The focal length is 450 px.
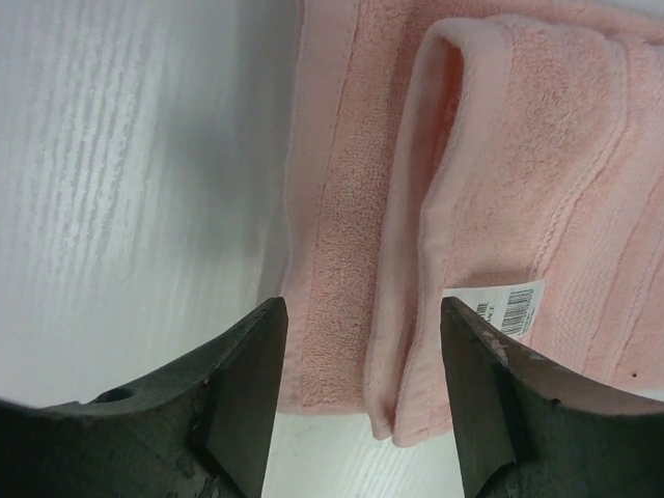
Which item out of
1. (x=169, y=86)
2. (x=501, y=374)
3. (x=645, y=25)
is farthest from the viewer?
(x=645, y=25)

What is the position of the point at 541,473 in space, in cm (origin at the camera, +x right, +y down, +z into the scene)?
(3.0, 3.2, 6.1)

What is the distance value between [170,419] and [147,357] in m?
0.124

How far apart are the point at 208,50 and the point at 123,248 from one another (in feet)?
0.234

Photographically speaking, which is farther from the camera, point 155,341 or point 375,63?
point 155,341

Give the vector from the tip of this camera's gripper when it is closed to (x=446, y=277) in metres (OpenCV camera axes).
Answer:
(0.033, -0.008, 0.018)

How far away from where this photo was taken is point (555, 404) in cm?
6.2

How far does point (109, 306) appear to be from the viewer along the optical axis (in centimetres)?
16.5

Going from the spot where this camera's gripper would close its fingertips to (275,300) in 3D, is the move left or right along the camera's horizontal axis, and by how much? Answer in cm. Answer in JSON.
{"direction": "left", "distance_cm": 2.7}

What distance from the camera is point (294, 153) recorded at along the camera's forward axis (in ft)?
0.521

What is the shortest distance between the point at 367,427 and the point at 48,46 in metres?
0.197

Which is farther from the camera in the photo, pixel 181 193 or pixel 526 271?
pixel 526 271

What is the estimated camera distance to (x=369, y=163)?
16.3cm

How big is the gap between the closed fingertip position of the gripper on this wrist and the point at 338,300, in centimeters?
3.5

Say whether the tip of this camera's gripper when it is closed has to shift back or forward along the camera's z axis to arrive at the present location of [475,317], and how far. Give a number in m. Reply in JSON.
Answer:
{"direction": "back", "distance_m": 0.033}

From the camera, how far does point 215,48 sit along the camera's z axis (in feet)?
0.463

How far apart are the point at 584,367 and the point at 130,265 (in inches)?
8.41

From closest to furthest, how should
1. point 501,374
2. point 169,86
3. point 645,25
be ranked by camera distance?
point 501,374, point 169,86, point 645,25

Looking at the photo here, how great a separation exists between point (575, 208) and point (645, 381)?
0.427 ft

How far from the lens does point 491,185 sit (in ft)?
0.511

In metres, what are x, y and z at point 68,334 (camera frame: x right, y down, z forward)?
(-0.093, 0.030, 0.165)

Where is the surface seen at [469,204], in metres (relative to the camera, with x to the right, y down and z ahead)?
(0.049, -0.016, 0.156)

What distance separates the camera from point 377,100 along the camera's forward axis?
0.154 m

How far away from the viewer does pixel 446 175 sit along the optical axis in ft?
0.468

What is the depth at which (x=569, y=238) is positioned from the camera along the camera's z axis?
0.595 ft

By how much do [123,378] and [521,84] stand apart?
6.97 inches
